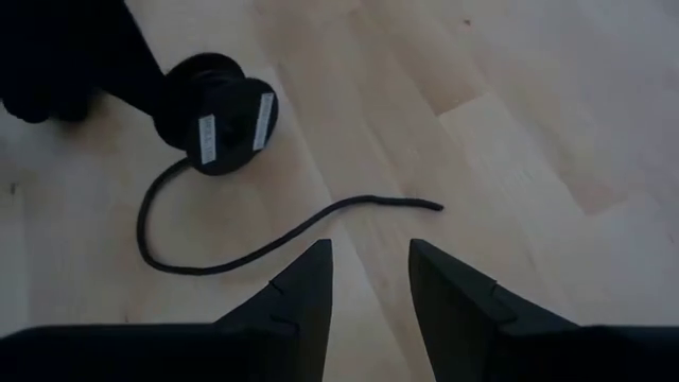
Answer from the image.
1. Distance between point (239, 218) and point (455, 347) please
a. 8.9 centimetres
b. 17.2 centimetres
b.
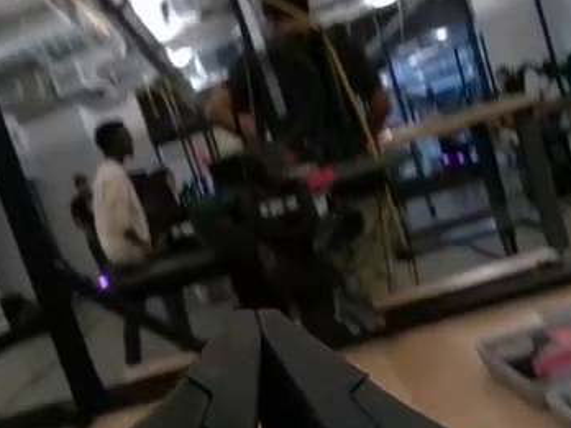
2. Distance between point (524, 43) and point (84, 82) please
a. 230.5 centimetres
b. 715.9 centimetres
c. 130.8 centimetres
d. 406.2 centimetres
d.
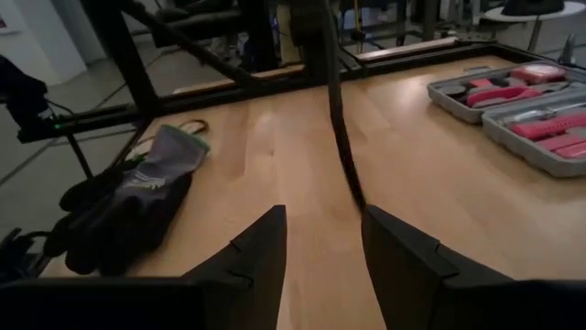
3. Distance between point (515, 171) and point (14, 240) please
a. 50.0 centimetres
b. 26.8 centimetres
a.
